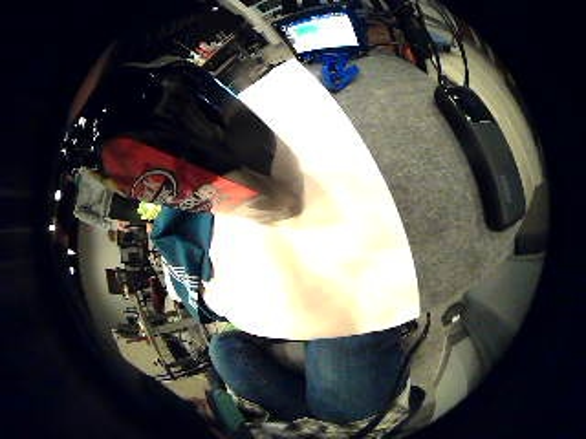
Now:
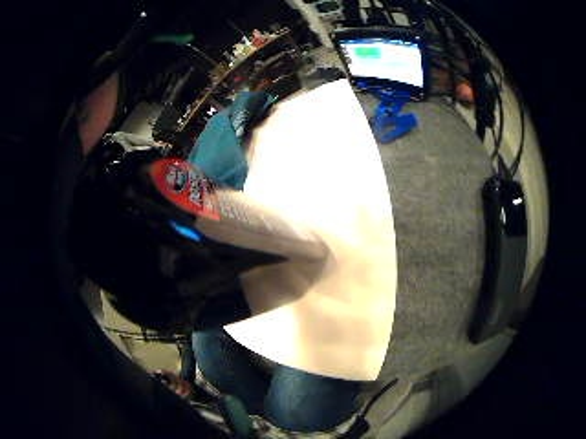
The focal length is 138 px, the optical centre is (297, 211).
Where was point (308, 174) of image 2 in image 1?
[276, 133]
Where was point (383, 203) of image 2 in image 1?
[349, 131]
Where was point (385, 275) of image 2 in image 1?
[374, 186]
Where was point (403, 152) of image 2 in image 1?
[355, 93]
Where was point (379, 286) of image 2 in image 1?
[373, 198]
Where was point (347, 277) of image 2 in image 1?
[338, 202]
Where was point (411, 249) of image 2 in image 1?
[388, 159]
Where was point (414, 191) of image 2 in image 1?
[373, 115]
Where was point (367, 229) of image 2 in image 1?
[341, 153]
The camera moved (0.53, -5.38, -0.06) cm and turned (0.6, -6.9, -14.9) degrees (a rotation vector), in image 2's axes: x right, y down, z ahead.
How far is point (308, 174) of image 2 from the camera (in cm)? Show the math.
Match in image 1: (276, 133)
Lens distortion: too large to triangulate
Depth by eye ≈ 16.0 cm
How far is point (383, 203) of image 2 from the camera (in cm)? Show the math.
Match in image 1: (349, 131)
Lens distortion: too large to triangulate
Depth by eye ≈ 11.0 cm
